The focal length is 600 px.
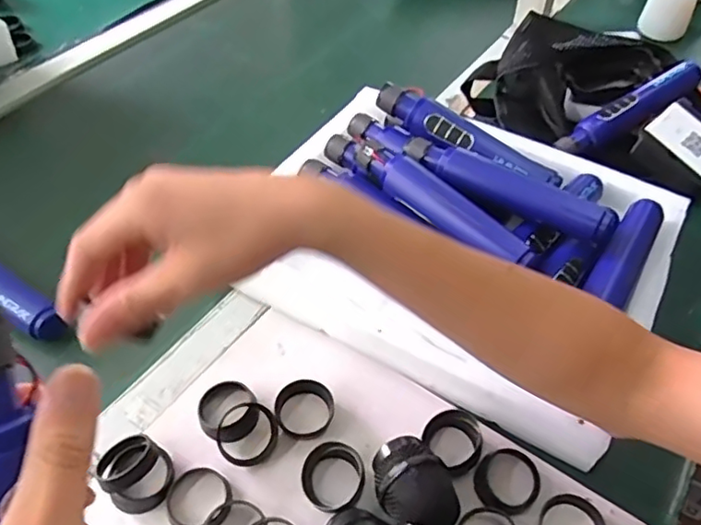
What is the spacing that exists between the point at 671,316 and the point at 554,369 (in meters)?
0.251

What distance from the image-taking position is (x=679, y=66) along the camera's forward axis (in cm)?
65.3

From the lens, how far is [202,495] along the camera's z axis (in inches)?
16.29

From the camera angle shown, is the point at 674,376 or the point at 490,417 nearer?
the point at 674,376

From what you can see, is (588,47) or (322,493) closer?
(322,493)

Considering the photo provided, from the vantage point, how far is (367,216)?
0.313 meters

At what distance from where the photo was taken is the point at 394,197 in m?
0.522

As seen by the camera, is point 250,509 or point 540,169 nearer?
point 250,509

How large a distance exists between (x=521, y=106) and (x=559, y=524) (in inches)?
17.79

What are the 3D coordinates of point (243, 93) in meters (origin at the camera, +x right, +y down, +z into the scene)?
(-0.137, -0.219, 0.771)

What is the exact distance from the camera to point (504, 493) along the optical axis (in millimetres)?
409

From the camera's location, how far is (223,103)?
0.763 meters

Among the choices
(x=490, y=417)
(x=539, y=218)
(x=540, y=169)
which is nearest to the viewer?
(x=490, y=417)

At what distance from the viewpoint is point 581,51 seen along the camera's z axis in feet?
2.255

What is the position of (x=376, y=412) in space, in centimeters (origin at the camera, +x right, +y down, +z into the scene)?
(2.0, 11.6, 46.2)

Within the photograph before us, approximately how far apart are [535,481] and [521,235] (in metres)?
0.206

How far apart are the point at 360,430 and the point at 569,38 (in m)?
0.521

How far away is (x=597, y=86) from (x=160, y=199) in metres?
0.585

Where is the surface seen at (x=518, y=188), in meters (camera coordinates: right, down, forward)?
(0.144, -0.064, 0.507)

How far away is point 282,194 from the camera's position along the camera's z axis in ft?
0.992

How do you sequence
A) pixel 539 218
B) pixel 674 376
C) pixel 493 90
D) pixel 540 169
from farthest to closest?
pixel 493 90, pixel 540 169, pixel 539 218, pixel 674 376

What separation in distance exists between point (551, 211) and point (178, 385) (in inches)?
13.29

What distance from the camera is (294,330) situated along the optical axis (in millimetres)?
508
